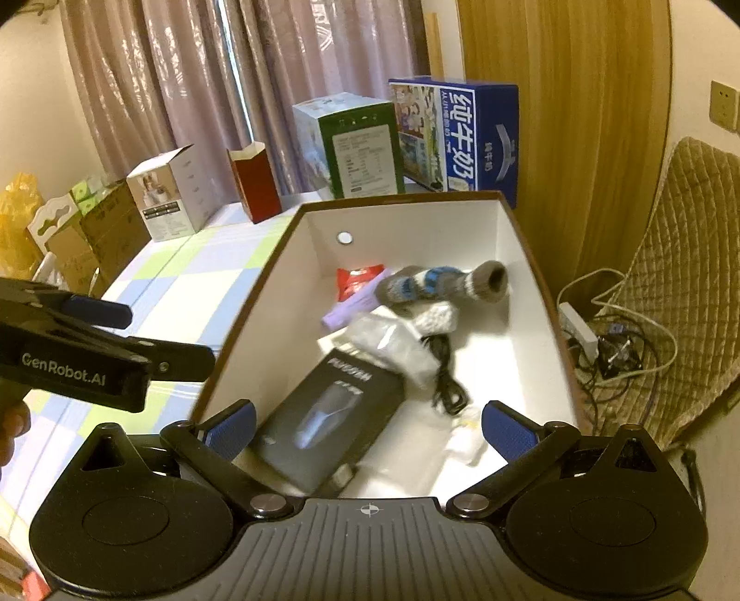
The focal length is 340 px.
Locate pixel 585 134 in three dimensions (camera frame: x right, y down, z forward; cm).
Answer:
(45.0, -38.5, 54.0)

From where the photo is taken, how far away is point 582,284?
0.782m

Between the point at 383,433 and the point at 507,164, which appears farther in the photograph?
the point at 507,164

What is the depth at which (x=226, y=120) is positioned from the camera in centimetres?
128.8

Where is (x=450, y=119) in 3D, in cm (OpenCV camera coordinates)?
(13.0, -31.9, 47.6)

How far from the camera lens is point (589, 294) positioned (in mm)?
798

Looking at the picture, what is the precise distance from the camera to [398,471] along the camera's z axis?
265 mm

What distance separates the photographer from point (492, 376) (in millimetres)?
326

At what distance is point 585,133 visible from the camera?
0.539 m

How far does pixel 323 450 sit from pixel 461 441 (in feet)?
0.359

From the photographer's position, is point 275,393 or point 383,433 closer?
point 383,433

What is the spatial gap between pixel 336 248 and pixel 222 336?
0.632ft

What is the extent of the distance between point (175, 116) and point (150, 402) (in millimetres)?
1527

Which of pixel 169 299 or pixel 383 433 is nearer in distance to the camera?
pixel 383 433

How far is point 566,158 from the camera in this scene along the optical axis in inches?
23.00

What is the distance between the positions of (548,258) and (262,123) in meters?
1.270

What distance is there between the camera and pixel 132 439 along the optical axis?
0.245 ft

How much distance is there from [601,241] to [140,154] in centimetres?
207.9

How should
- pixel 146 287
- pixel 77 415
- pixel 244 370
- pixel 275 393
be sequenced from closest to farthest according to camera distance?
pixel 244 370 → pixel 275 393 → pixel 77 415 → pixel 146 287

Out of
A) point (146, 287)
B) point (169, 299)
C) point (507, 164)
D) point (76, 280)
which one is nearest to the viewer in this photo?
point (507, 164)

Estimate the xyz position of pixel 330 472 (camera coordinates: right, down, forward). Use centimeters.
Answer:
(-2.8, 11.2, 23.8)

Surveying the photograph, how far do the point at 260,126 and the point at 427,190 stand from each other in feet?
3.485

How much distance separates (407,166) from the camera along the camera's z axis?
0.683m
